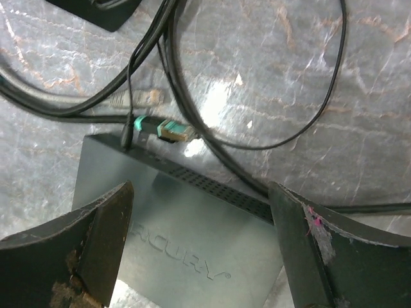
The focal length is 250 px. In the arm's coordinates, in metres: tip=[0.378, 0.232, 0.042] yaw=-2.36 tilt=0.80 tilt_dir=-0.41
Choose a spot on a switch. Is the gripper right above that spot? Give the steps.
Switch: at (187, 231)
Spot straight below the gripper: (206, 185)
Error right in the picture ~ -0.013 m
Error up in the picture ~ -0.031 m
Picture right, in the arm's axes = (cos(yaw), sin(yaw)) = (cos(-2.36), sin(-2.36)) = (-0.710, -0.704)
Picture up, in the arm's axes = (-sin(yaw), cos(yaw)) = (0.704, -0.710)
Move = error right * picture right + error up * picture up = -0.013 * (-0.710, -0.704) + (-0.031) * (0.704, -0.710) = (-0.013, 0.031) m
New position = tip + move = (0.378, 0.232) + (-0.013, 0.031) = (0.365, 0.263) m
Distance to move = sqrt((-0.013)**2 + 0.031**2) = 0.034 m
Lined up (within 0.02 m)? 0.034 >= 0.02, so no
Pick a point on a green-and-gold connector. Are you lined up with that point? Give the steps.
Green-and-gold connector: at (161, 128)
Spot straight below the gripper: (206, 185)
Error right in the picture ~ -0.036 m
Error up in the picture ~ 0.036 m
Picture right, in the arm's axes = (cos(yaw), sin(yaw)) = (cos(-2.36), sin(-2.36)) = (-0.710, -0.704)
Picture up, in the arm's axes = (-sin(yaw), cos(yaw)) = (0.704, -0.710)
Move = error right * picture right + error up * picture up = -0.036 * (-0.710, -0.704) + 0.036 * (0.704, -0.710) = (0.051, 0.000) m
New position = tip + move = (0.378, 0.232) + (0.051, 0.000) = (0.429, 0.232) m
Distance to move = sqrt(0.051**2 + 0.000**2) = 0.051 m
Lined up (within 0.02 m)? 0.051 >= 0.02, so no
